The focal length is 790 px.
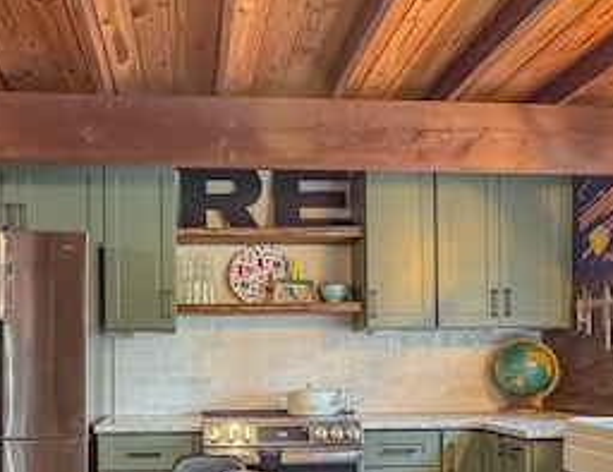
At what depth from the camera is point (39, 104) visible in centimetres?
327

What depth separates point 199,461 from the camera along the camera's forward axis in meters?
2.75

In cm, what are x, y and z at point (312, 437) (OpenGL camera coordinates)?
(2, -95, -363)

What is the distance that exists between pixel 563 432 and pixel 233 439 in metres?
1.43

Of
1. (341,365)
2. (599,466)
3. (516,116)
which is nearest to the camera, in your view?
(599,466)

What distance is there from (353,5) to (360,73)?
498 millimetres

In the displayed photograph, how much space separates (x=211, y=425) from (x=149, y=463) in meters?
0.36

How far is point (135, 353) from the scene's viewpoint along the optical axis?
13.6 ft

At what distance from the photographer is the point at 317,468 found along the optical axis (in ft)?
11.9

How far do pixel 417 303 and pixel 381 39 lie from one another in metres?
1.62

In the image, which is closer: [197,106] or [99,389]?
[197,106]

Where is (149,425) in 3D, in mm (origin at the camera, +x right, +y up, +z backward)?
(-769, -927, -3692)

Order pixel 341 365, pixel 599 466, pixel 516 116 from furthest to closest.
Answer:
pixel 341 365 → pixel 516 116 → pixel 599 466

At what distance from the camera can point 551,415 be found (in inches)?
160

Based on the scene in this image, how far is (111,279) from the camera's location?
388 cm

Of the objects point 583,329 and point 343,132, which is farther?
point 583,329

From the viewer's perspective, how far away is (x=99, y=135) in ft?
10.8

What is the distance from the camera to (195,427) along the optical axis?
143 inches

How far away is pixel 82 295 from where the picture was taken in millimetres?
3528

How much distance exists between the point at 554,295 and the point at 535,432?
1055mm

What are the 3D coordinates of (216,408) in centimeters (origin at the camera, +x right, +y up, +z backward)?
(-49, -94, -416)

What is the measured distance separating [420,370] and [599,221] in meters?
1.16
